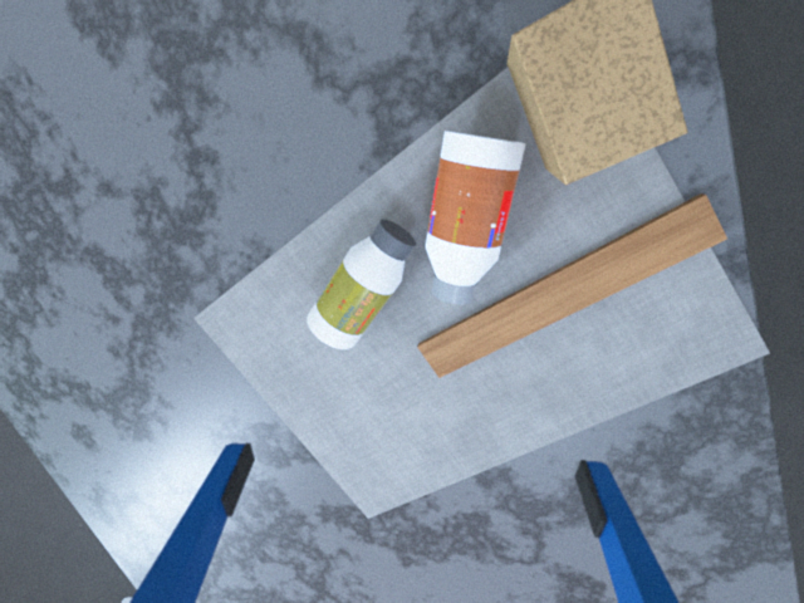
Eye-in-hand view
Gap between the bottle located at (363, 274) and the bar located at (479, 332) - 4.3 cm
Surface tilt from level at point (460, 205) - 14°
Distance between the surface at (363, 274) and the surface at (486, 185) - 9.9 cm
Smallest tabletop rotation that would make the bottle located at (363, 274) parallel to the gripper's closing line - 57°
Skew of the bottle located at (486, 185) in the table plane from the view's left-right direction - 82°
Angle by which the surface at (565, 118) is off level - 0°
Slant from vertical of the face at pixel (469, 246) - 79°
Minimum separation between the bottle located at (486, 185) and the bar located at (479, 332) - 2.1 cm
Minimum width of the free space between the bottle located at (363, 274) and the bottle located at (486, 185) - 0.8 cm
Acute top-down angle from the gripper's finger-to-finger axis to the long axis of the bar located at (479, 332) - 36°
